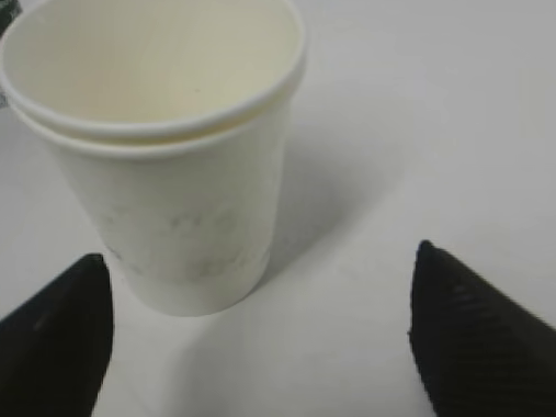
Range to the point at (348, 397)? 17 cm
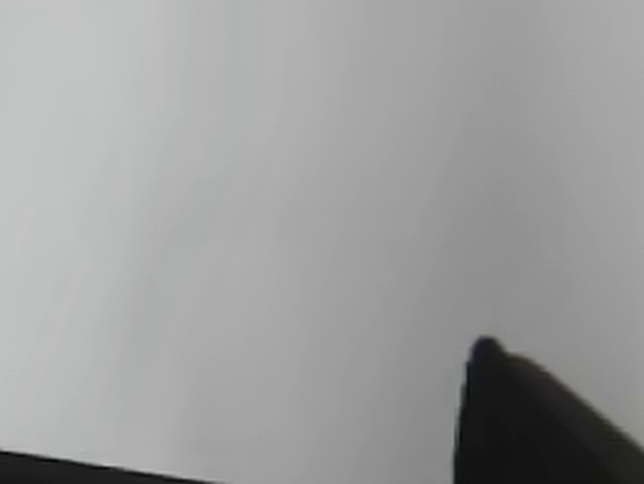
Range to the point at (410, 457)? 30 cm
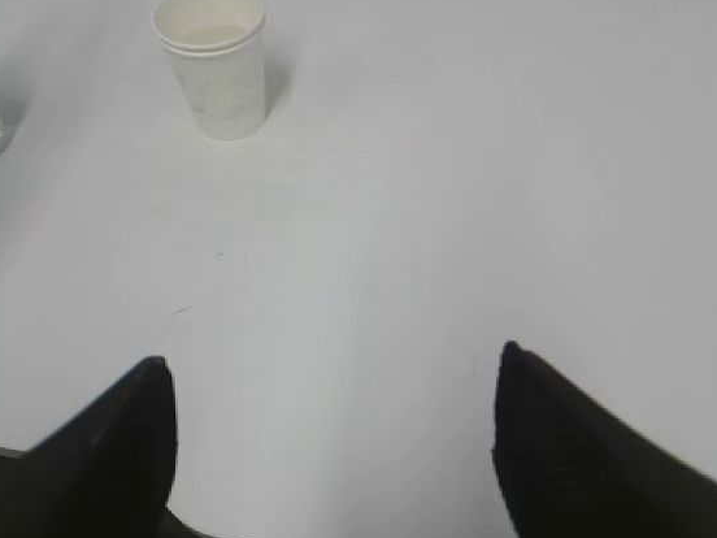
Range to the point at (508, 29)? 54 cm
